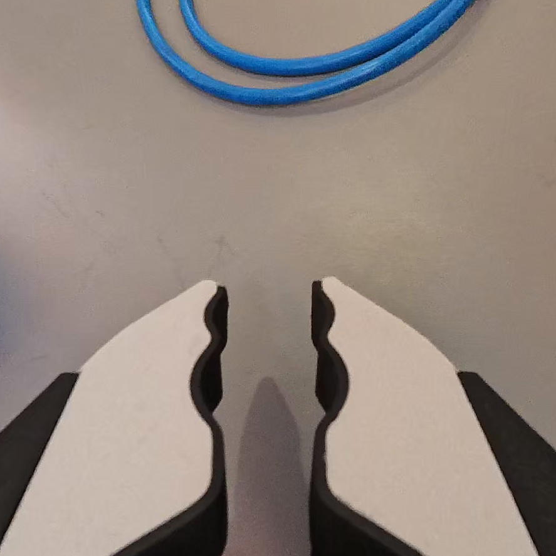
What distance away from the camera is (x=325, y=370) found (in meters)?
0.100

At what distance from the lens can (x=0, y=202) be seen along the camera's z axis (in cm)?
24.0

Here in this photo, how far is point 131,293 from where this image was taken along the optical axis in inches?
7.93

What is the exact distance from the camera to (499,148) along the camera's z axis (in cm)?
17.9

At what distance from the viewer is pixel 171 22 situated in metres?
0.248

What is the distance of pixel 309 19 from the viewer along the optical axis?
0.224 m

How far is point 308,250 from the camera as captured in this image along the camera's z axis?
0.611 feet

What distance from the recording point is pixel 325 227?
0.187 metres

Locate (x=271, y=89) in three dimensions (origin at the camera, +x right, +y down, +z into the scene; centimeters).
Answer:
(-0.3, -7.2, 20.7)

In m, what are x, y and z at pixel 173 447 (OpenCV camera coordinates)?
(-0.016, 0.027, 0.076)

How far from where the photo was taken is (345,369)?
9.3 cm
